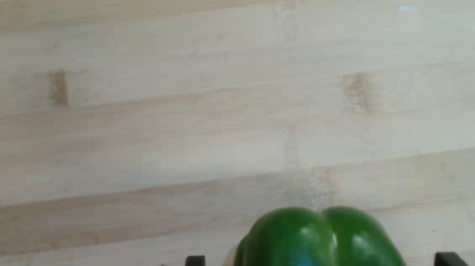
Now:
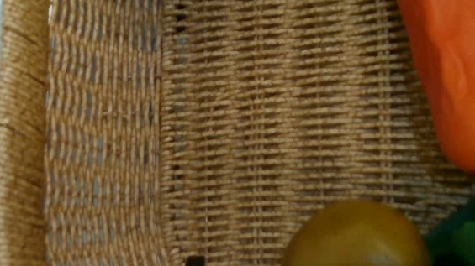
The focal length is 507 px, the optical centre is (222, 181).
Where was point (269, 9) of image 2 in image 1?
out of view
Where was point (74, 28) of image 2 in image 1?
out of view
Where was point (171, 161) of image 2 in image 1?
out of view
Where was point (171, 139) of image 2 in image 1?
out of view
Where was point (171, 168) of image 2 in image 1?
out of view
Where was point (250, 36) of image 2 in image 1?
out of view
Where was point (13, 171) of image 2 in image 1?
out of view
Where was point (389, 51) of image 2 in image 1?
out of view
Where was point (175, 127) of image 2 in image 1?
out of view
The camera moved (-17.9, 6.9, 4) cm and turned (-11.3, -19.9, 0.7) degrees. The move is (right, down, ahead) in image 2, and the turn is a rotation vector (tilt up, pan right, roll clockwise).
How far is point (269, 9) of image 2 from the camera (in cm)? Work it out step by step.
In image 1: out of view, so can't triangulate
Depth by eye ≈ 25.8 cm
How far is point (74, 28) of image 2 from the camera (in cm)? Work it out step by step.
In image 1: out of view, so can't triangulate
Depth by eye ≈ 24.6 cm
